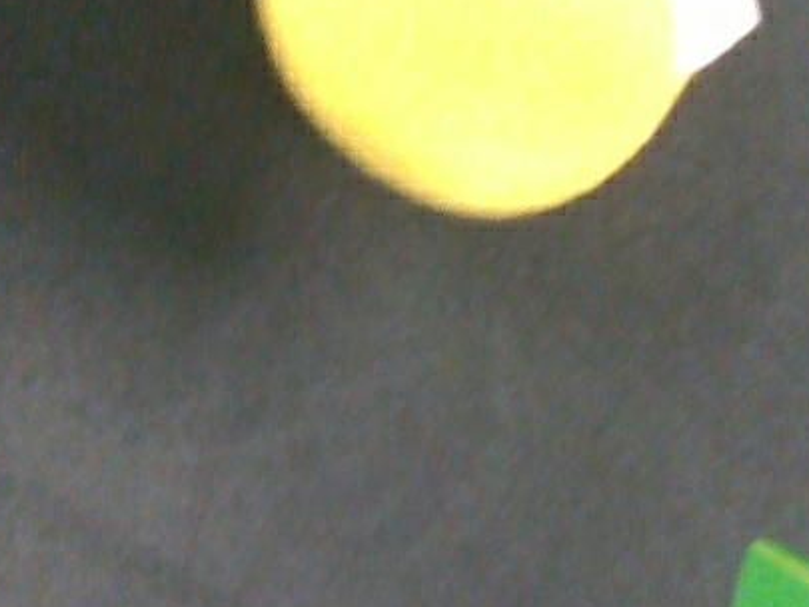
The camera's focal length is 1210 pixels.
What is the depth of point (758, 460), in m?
0.230
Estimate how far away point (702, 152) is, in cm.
22.9
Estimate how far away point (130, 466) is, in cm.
23.3
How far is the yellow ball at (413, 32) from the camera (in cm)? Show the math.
Real size: about 6.2 cm
Endpoints: (264, 32), (670, 32)
Size in the image = 670 - 264 = 406 px
Depth = focal length * real size / size in the image = 1210 * 6.2 / 406 = 18.5 cm
